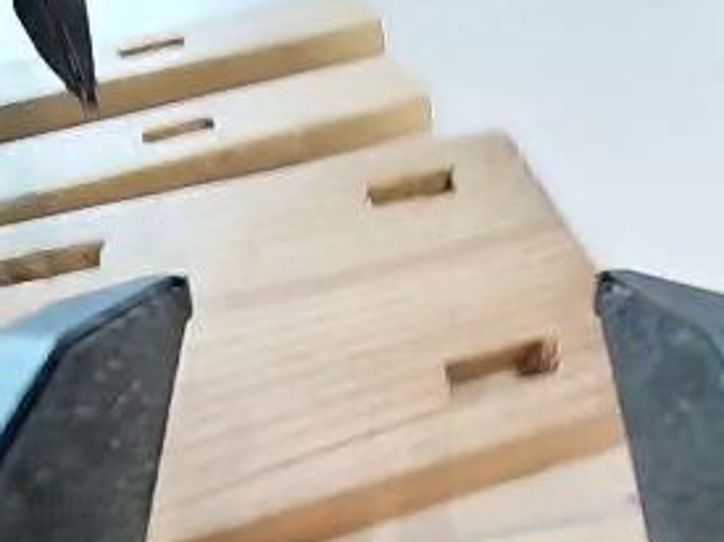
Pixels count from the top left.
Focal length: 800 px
Which of these is closer to the viewer: the spot at pixel (80, 501) or the spot at pixel (338, 224)? Reply in plain English.
Answer:
It's the spot at pixel (80, 501).
Which of these is closer to the viewer: the spot at pixel (393, 98) or the spot at pixel (464, 327)? Reply in plain English.
Answer:
It's the spot at pixel (464, 327).
Which of these is closer to the viewer: the spot at pixel (267, 148) or the spot at pixel (525, 340)? Reply in plain English.
Answer:
It's the spot at pixel (525, 340).
